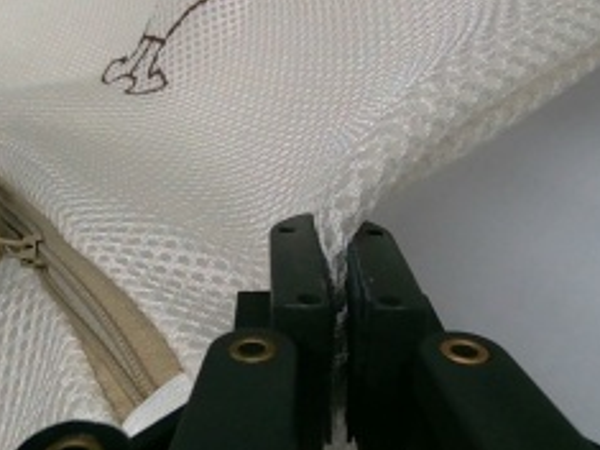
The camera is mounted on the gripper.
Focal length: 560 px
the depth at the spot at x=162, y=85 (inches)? 9.3 in
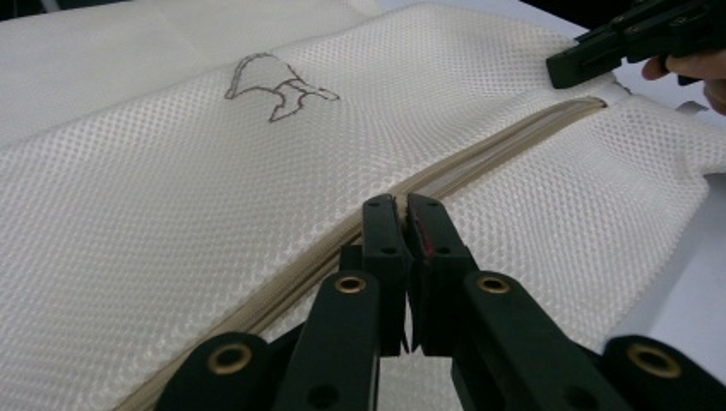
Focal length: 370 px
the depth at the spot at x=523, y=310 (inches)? 2.6 in
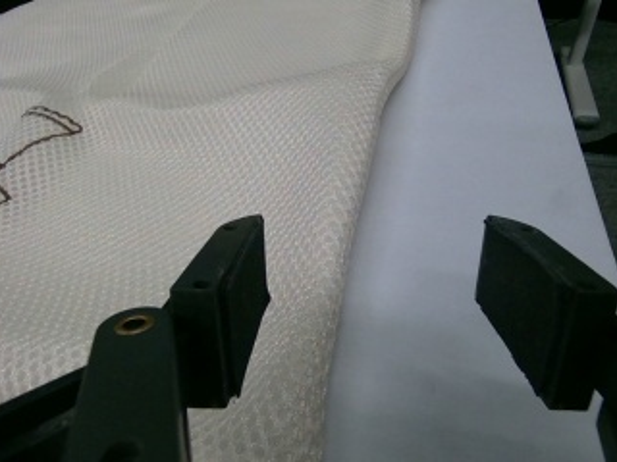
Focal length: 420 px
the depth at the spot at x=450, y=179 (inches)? 7.0 in
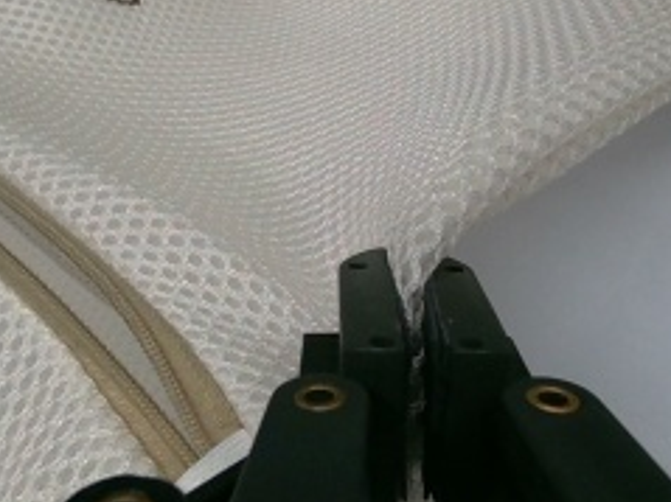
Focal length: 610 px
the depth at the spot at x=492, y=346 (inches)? 3.0 in
